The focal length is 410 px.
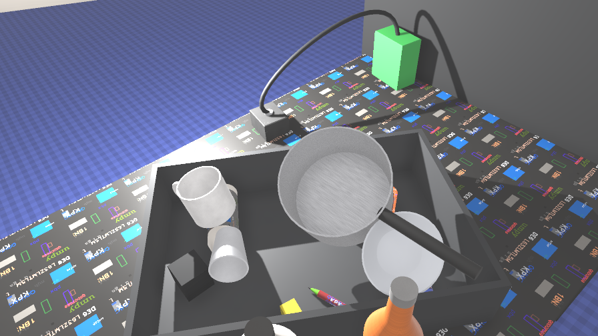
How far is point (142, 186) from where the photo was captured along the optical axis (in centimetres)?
101.6

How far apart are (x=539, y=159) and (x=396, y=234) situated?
21.01 inches

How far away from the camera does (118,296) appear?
2.630 ft

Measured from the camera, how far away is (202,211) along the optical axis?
31.13 inches

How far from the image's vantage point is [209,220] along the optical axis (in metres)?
0.810

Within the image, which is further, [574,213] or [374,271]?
[574,213]

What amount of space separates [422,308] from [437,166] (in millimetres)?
306

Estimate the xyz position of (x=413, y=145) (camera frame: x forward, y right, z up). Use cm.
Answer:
(94.8, 26.3, 5.1)

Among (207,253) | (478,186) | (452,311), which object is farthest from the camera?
(478,186)

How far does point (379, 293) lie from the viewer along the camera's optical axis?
77.4 cm

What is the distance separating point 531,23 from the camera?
0.948 m

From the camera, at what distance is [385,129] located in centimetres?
112.6

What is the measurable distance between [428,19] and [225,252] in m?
0.867

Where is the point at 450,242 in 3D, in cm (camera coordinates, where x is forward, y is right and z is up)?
(83.0, 30.4, -15.0)

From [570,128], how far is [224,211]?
2.760 feet

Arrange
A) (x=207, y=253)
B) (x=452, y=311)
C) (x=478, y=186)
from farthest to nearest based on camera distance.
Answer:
(x=478, y=186)
(x=207, y=253)
(x=452, y=311)

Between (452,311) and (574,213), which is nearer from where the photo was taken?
(452,311)

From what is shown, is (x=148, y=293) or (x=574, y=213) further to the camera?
(x=574, y=213)

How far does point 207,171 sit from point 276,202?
0.189 meters

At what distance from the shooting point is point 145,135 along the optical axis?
2.153m

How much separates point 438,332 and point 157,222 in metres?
0.566

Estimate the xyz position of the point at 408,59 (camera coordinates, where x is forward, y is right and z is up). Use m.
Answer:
(1.193, 0.315, 0.315)

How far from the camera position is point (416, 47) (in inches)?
46.50
